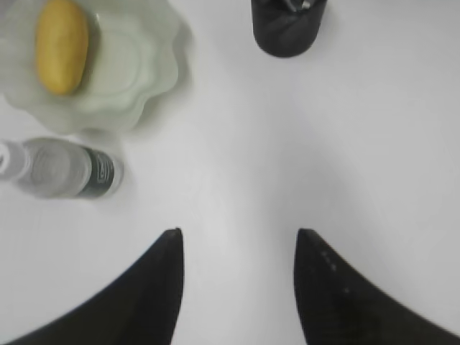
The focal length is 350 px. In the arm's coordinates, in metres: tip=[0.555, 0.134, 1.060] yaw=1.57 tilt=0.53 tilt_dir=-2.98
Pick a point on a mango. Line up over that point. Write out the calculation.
Mango: pixel (62, 44)
Going straight down, the gripper lands at: (257, 226)
Offset right in the image ≈ -0.212 m
Offset up in the image ≈ 0.197 m
Image right, in the arm's axes = (cos(yaw), sin(yaw)) = (cos(1.57), sin(1.57)) = (0.001, 1.000)
Image up, in the arm's axes = (-sin(yaw), cos(yaw)) = (-1.000, 0.001)
Move = offset right × image right + offset up × image up = -0.212 × (0.001, 1.000) + 0.197 × (-1.000, 0.001) = (-0.197, -0.212) m
Goal = tip + move = (0.555, 0.134) + (-0.197, -0.212) = (0.358, -0.078) m
Distance to move = √((-0.197)² + (-0.212)²) = 0.289 m
Already lined up (within 0.02 m)? 0.289 ≥ 0.02, so no
